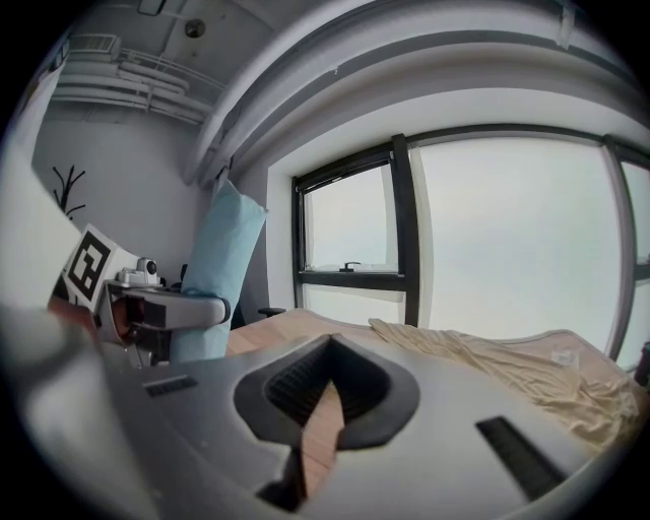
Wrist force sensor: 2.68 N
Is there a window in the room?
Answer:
Yes, there is a window with a dark frame.
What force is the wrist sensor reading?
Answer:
2.68 N
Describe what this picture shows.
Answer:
A wide-angle view over a grey gripper shows a light blue pillow held up by another gripper on the left, a crumpled beige cloth on a table, and large dark-framed windows behind.
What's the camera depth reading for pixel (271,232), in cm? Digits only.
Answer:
114.1
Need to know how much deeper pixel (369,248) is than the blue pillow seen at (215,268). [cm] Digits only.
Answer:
91.1
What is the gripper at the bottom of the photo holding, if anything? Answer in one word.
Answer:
Nothing
